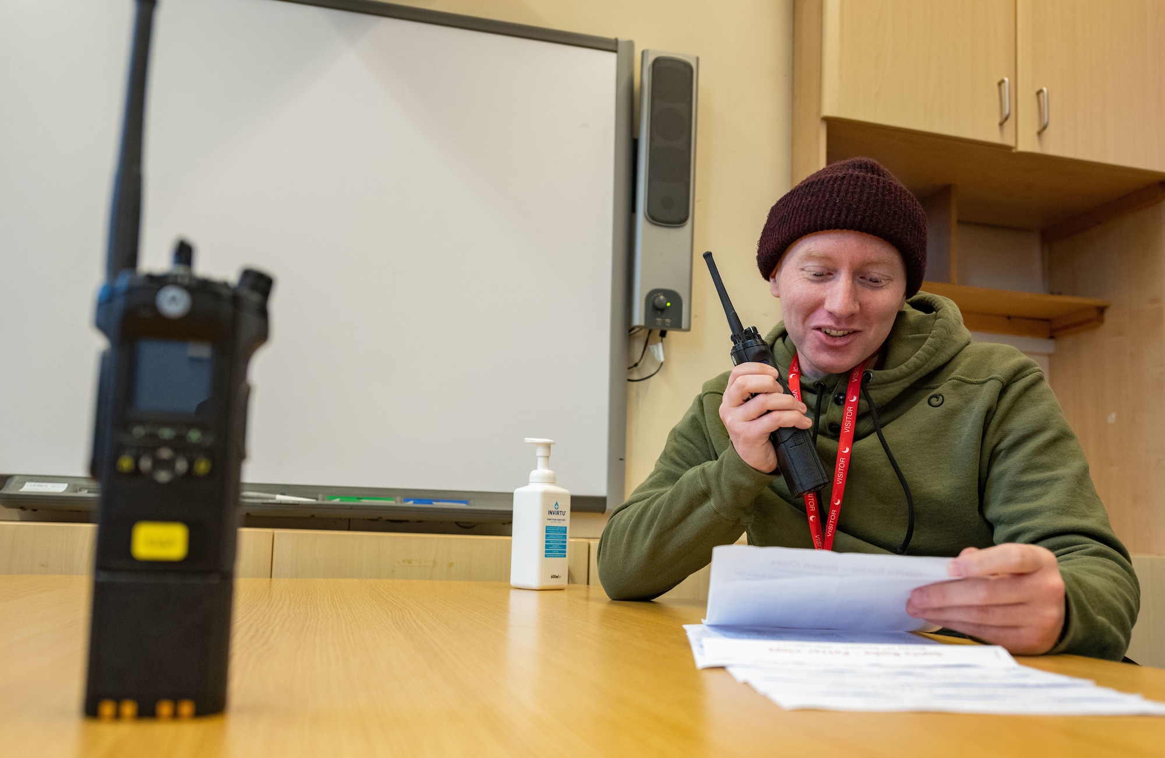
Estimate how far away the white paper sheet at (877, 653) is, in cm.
57.3
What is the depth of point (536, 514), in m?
1.182
